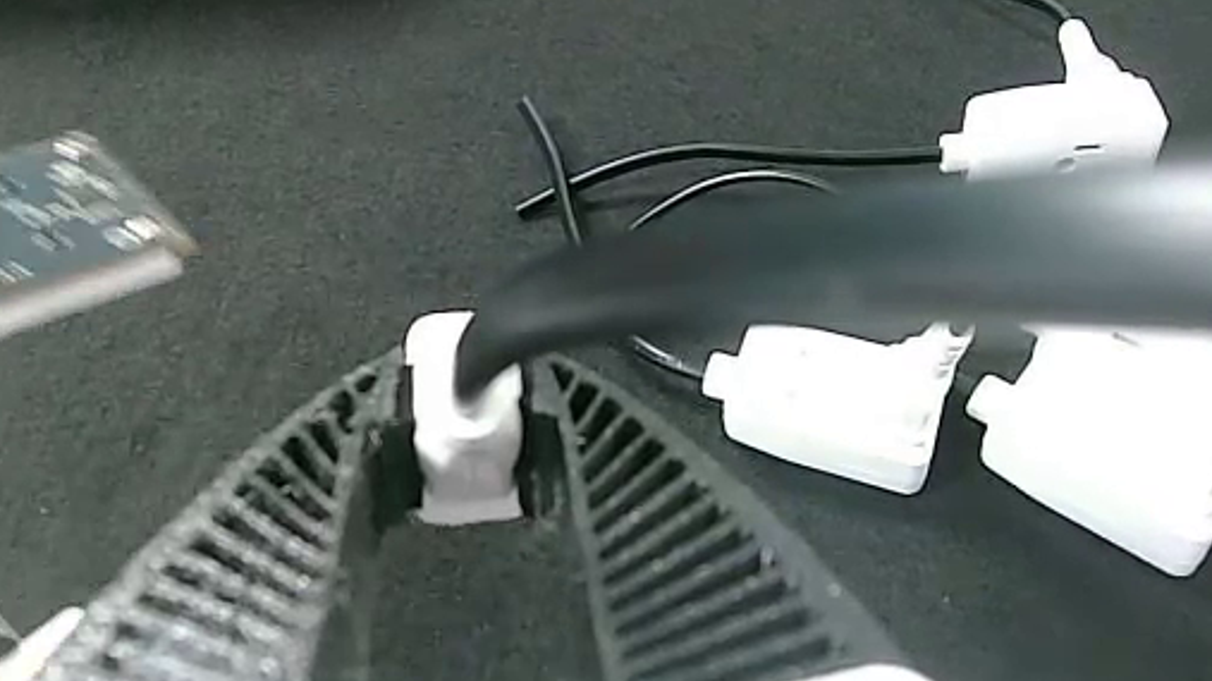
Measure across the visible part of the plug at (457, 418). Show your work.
True size: about 1.2 cm
Endpoints: (412, 422), (522, 413)
Apparent size = sqrt((522 - 412)^2 + (422 - 413)^2) = 110 px
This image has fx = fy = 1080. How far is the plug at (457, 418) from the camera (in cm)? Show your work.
Distance = focal length * true size / apparent size = 1080 * 1.2 / 110 = 11.8 cm
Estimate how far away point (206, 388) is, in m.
0.311
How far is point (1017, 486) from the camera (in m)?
0.242
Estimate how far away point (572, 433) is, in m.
0.112
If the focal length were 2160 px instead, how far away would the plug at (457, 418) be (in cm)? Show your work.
Distance = focal length * true size / apparent size = 2160 * 1.2 / 110 = 23.6 cm
